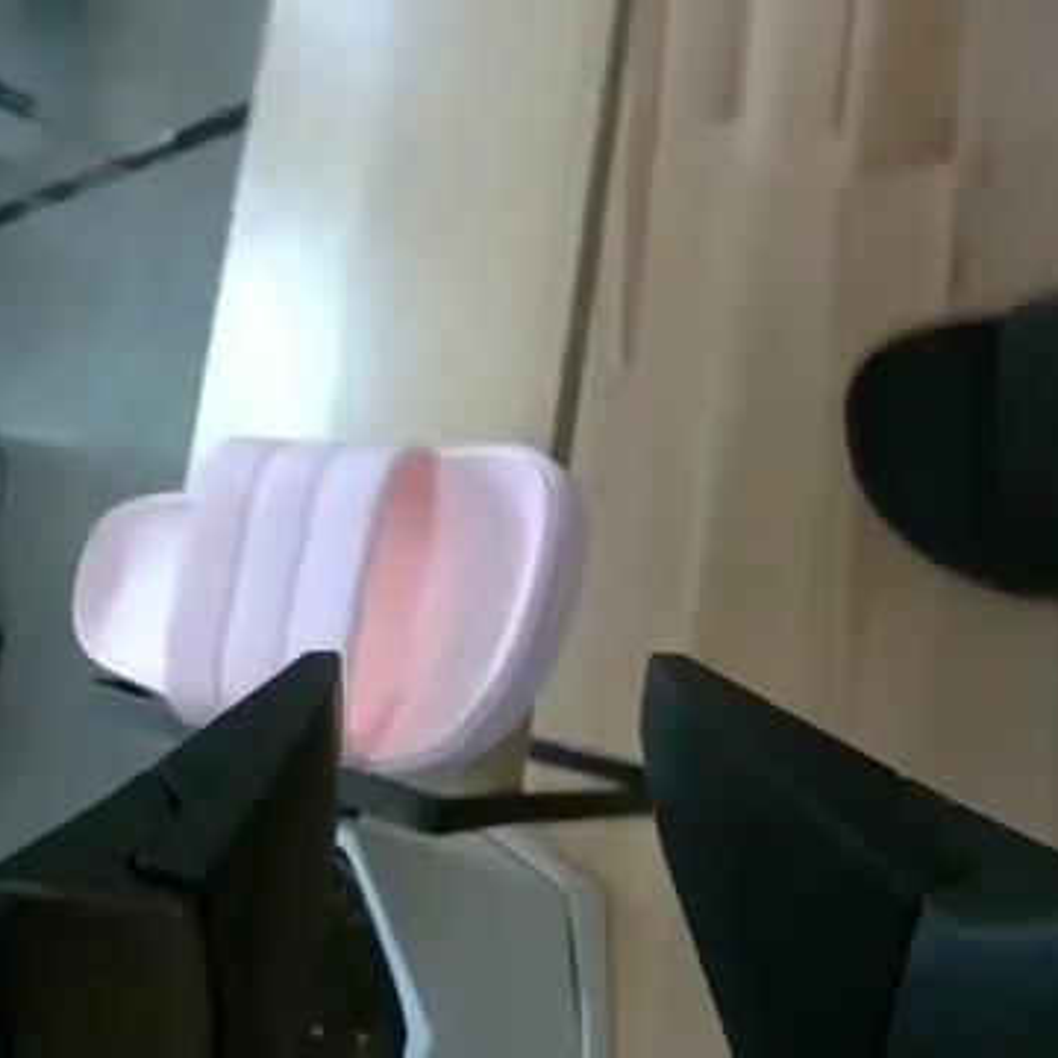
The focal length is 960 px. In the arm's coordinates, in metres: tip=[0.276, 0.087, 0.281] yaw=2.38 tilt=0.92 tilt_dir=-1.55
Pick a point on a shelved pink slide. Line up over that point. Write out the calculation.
Shelved pink slide: at (345, 589)
Spot straight below the gripper: (1052, 756)
Offset right in the picture ≈ -0.123 m
Offset up in the picture ≈ 0.044 m
Picture right, in the arm's axes = (cos(yaw), sin(yaw)) = (cos(2.38), sin(2.38)) = (-0.724, 0.690)
Picture up, in the arm's axes = (-sin(yaw), cos(yaw)) = (-0.690, -0.724)
Move = offset right × picture right + offset up × picture up = -0.123 × (-0.724, 0.690) + 0.044 × (-0.690, -0.724) = (0.059, -0.117) m
New position = tip + move = (0.276, 0.087) + (0.059, -0.117) = (0.335, -0.030) m
Distance to move = √(0.059² + (-0.117)²) = 0.131 m
Lined up before the move (within 0.02 m)? 0.131 ≥ 0.02, so no
